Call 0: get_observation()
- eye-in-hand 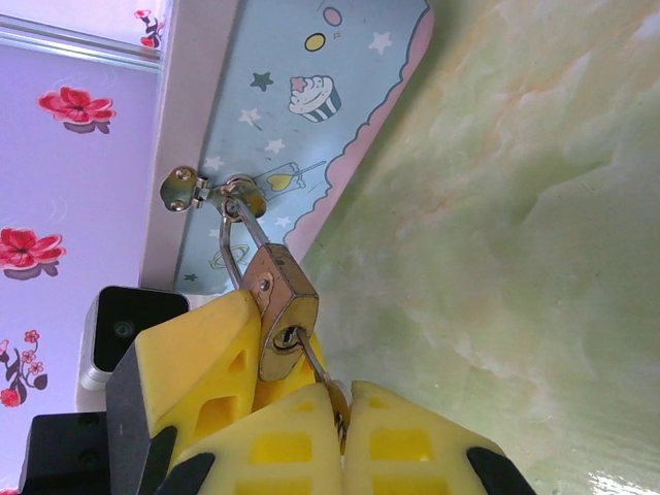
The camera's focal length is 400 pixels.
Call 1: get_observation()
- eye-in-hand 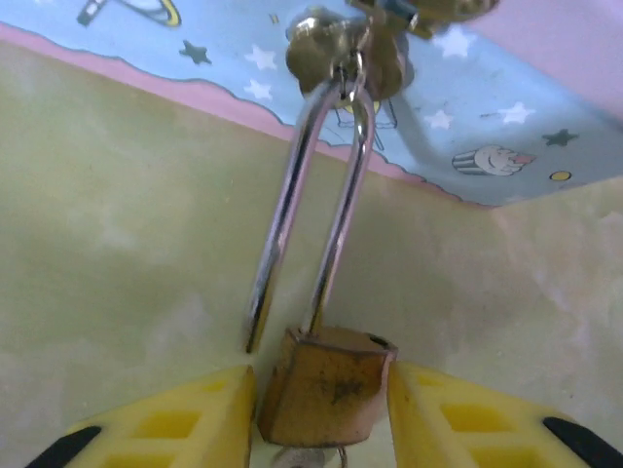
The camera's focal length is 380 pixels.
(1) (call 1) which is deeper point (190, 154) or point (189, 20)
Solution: Point (190, 154).
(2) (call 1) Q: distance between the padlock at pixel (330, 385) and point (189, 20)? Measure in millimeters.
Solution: Around 82mm.
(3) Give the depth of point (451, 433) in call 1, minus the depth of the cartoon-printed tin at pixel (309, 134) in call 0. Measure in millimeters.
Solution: -84mm.
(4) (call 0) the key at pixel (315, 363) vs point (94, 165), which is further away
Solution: Point (94, 165).
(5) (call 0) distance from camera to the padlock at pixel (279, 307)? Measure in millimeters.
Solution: Around 101mm.
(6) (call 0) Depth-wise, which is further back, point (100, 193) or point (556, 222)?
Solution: Point (100, 193).
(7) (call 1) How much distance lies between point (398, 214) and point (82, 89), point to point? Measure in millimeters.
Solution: Around 93mm.
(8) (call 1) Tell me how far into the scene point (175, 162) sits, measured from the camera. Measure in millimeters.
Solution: Around 97mm.
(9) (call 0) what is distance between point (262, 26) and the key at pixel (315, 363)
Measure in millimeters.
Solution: Around 94mm.
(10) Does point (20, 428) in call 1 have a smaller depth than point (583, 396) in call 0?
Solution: Yes.
